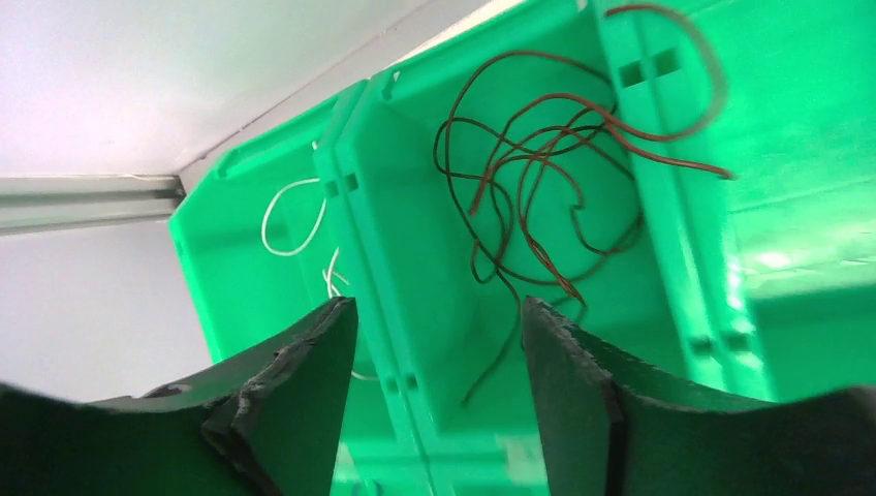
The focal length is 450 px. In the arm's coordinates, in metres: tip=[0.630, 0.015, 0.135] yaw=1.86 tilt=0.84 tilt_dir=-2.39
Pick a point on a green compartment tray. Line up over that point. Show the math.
Green compartment tray: at (256, 289)
Where the gripper would land: (525, 265)
Gap right in the picture: about -0.152 m
Gap up in the picture: about -0.020 m
Picture right, in the arm's axes = (cos(yaw), sin(yaw)) = (cos(1.86), sin(1.86)) = (-0.285, 0.958)
Picture up, in the arm's axes = (-sin(yaw), cos(yaw)) = (-0.958, -0.285)
Move = gap right * picture right + gap up * picture up = -0.152 * (-0.285, 0.958) + (-0.020) * (-0.958, -0.285) = (0.062, -0.140) m
Goal = tip + move = (0.630, 0.015) + (0.062, -0.140) = (0.692, -0.125) m
Distance to move = sqrt(0.062^2 + (-0.140)^2) = 0.153 m
Lined up to begin with (within 0.02 m)? 0.153 >= 0.02, so no
